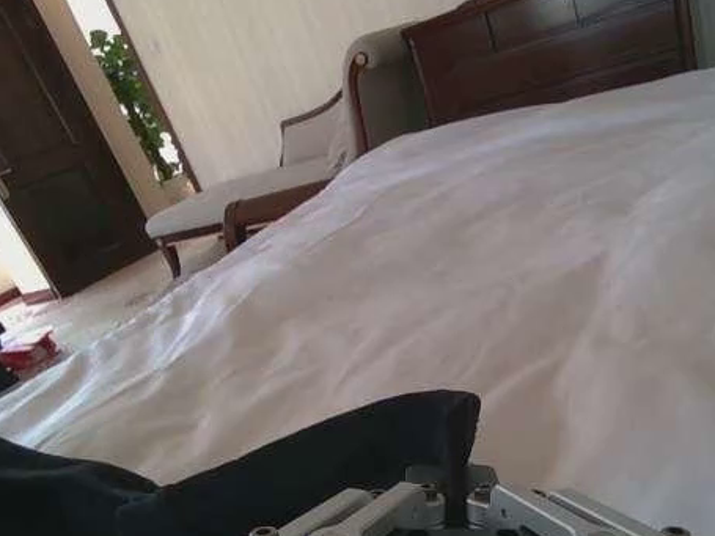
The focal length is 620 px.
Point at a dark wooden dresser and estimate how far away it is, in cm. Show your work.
Position in the image: (601, 22)
Opposite edges: (415, 61), (686, 1)
Size in the image = sqrt((686 - 415)^2 + (61 - 1)^2) = 278 px
True size: about 111.6 cm
Distance from the camera = focal length * true size / size in the image = 620 * 111.6 / 278 = 248.9 cm
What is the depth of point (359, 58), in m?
2.578
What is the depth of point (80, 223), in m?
4.496
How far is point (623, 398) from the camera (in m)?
0.312
